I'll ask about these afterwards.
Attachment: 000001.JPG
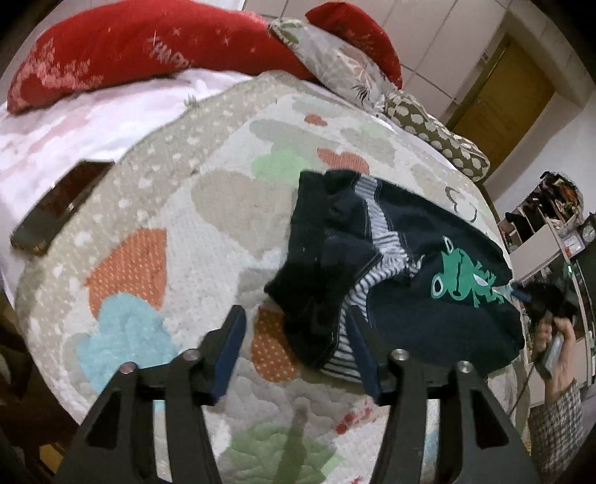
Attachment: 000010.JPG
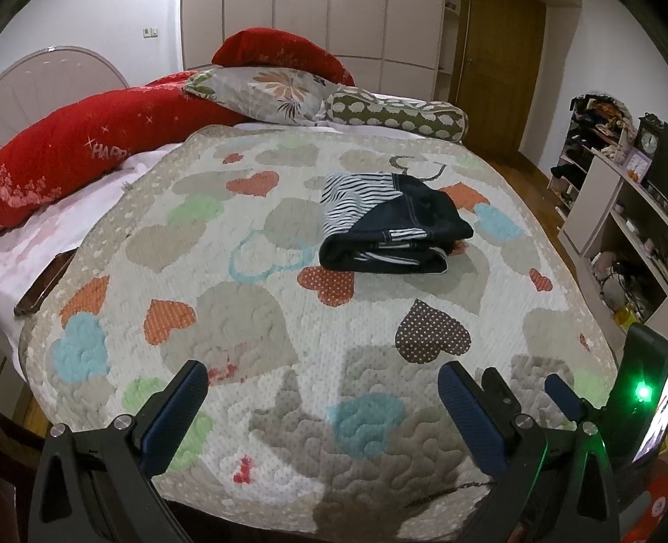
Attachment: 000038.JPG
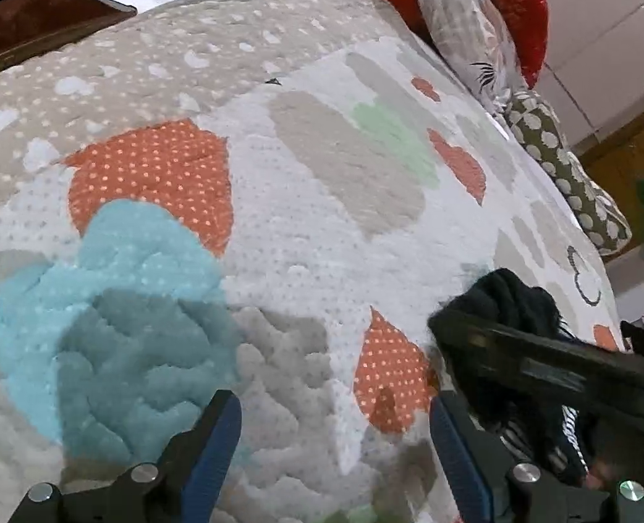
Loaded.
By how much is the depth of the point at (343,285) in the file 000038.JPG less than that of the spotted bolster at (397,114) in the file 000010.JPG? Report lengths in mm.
488
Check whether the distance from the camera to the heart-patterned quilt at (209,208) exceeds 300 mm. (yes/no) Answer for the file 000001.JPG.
No
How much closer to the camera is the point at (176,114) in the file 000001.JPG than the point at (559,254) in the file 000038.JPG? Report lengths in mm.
177
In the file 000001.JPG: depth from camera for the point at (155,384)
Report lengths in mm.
60
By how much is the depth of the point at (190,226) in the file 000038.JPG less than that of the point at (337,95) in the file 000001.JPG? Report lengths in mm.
428
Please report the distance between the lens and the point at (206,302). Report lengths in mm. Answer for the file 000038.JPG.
129
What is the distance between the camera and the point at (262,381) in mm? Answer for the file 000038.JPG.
129
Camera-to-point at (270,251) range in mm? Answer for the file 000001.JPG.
207
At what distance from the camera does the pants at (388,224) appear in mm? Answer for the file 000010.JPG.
282
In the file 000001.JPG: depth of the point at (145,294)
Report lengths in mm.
143
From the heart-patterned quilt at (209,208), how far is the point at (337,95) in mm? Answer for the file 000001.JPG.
591
